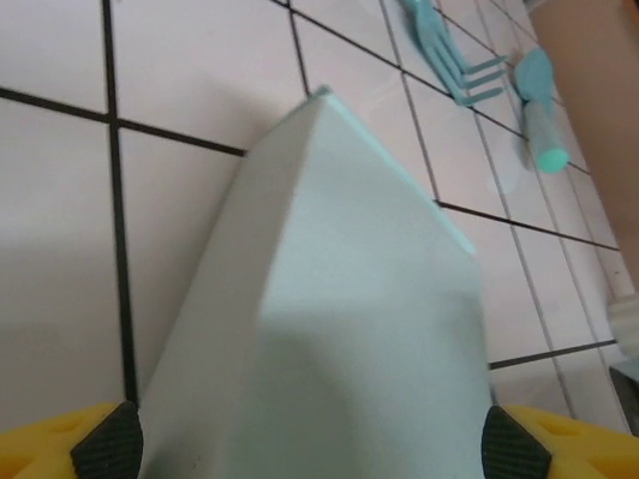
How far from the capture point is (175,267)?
0.506 feet

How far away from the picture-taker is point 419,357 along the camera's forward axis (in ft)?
0.507

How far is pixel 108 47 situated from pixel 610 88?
68.2cm

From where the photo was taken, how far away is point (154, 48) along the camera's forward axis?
18.2 centimetres

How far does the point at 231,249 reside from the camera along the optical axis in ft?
0.475

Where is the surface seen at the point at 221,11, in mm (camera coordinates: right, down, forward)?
(-45, -104, 217)

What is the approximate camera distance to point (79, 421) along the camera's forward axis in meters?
0.079

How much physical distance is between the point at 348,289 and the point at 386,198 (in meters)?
0.051

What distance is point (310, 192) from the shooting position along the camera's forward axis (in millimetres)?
139

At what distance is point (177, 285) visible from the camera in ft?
0.499

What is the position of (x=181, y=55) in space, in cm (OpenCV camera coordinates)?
(-5.5, -7.4, 19.0)

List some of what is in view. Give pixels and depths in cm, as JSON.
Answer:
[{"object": "paper box", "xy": [344, 323], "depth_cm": 12.9}]

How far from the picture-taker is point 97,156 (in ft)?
0.489

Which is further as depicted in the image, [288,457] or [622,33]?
[622,33]

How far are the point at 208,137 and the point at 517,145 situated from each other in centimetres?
34.1

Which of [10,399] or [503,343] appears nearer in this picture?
[10,399]

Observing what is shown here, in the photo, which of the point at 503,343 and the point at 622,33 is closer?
the point at 503,343

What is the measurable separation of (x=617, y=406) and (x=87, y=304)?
1.362 ft
